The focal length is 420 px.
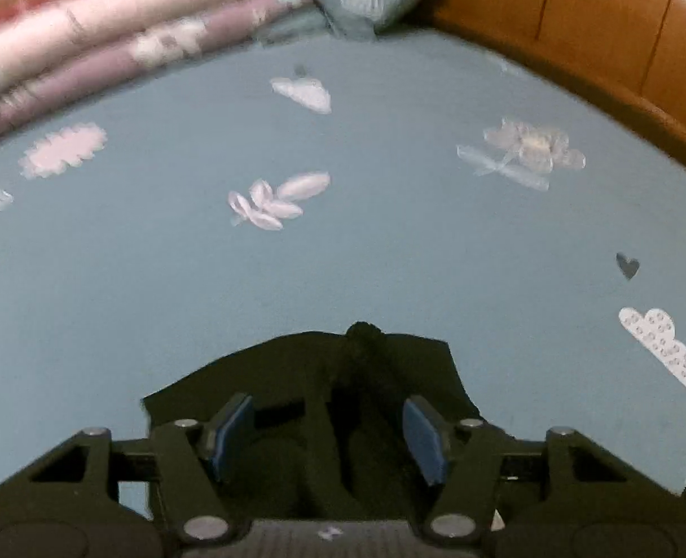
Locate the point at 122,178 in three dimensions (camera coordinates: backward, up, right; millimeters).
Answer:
(-480, 133, -282)

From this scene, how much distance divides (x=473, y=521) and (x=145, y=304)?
0.358 m

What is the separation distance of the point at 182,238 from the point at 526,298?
1.141ft

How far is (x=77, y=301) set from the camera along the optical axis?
35.1 cm

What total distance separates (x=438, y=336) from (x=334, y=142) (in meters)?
0.312

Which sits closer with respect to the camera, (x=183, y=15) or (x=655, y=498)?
(x=655, y=498)

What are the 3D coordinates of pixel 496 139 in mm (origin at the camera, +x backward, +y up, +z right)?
(-578, 210, 229)

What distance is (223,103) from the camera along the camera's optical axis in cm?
61.4

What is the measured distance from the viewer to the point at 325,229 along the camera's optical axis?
425mm

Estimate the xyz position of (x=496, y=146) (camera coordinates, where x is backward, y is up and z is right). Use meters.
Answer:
(-0.563, 0.193, 0.222)

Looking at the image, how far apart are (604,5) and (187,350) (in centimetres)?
93.7

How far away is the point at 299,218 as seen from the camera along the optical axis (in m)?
0.435

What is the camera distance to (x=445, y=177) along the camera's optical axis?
49.9 cm

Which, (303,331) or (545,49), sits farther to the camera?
(545,49)

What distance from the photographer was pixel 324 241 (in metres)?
0.413

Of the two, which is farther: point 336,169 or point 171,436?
point 336,169

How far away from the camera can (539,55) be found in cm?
75.7

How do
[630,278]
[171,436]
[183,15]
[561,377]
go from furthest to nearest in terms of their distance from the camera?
[183,15] > [630,278] > [561,377] > [171,436]

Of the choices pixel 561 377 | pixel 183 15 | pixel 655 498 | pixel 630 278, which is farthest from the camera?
pixel 183 15

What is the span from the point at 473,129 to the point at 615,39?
0.436 m

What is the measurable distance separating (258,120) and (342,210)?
9.27 inches

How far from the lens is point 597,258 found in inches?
16.73

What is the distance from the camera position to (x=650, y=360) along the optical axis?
337 mm
